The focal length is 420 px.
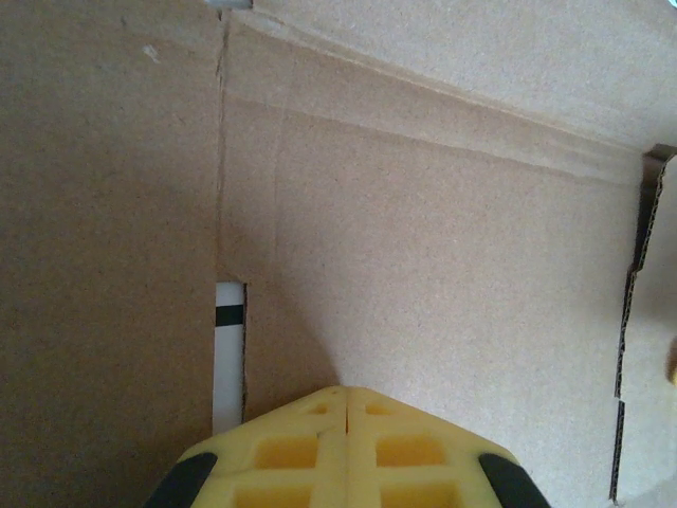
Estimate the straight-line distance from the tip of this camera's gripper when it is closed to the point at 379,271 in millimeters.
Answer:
33

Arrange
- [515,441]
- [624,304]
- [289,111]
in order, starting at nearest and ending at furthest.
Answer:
[289,111] < [515,441] < [624,304]

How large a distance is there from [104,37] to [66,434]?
64mm

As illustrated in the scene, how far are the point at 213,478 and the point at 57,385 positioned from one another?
3.0 cm

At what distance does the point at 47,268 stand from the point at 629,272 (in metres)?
0.212

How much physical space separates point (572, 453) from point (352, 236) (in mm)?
142

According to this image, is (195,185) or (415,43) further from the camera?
(415,43)

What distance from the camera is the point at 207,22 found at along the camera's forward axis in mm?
75

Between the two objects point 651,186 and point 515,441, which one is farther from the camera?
point 651,186

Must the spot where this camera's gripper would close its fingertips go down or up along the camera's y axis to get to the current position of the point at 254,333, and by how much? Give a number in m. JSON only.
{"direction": "up", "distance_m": 0.019}

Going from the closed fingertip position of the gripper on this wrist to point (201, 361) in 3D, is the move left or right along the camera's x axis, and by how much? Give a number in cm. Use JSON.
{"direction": "left", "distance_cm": 2.7}

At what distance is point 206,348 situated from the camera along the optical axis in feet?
0.259

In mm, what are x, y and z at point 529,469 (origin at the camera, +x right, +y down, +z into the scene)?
(69, 76, 148)

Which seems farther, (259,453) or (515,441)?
(515,441)

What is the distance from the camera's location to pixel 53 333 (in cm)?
6.5

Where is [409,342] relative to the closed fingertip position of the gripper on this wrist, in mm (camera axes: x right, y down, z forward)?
(18, -12, 16)

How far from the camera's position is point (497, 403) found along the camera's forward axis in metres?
0.136

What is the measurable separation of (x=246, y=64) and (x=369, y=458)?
0.073 meters

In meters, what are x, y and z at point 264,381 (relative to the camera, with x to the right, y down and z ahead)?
(-0.015, 0.026, 0.087)

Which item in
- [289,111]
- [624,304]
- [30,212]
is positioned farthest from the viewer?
[624,304]

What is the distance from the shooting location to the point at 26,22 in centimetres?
6.1

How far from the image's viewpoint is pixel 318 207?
0.091 meters

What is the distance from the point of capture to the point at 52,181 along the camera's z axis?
0.209ft

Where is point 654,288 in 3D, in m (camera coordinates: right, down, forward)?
(0.148, 0.015, 0.192)

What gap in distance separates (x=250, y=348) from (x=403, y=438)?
34 mm

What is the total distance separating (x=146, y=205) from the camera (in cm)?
7.1

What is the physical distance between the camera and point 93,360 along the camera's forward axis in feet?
0.225
